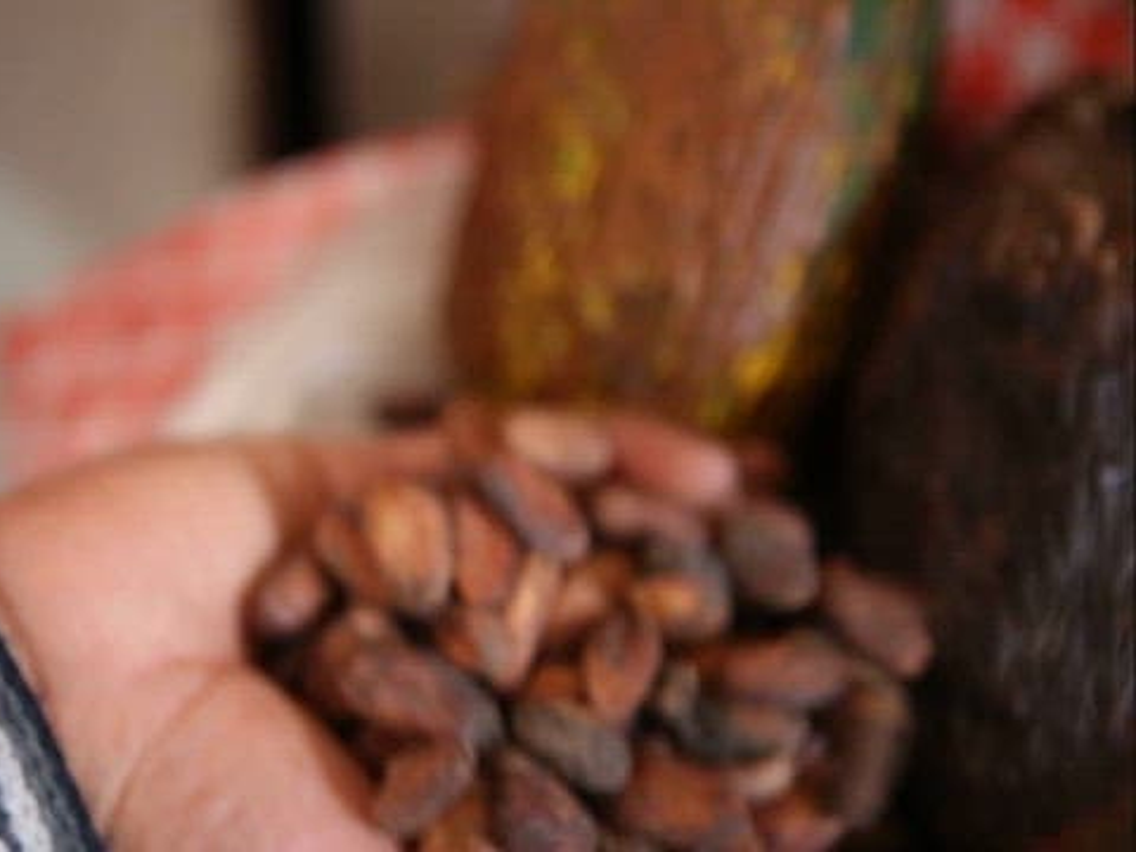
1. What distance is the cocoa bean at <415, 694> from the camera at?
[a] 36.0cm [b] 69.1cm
a
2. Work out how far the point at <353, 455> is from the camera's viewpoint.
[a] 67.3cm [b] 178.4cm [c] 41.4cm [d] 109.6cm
c
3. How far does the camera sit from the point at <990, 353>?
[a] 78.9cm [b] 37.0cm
b
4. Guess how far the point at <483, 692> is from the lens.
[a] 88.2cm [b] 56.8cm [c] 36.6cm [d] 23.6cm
c
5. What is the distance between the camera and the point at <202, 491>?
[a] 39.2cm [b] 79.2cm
a
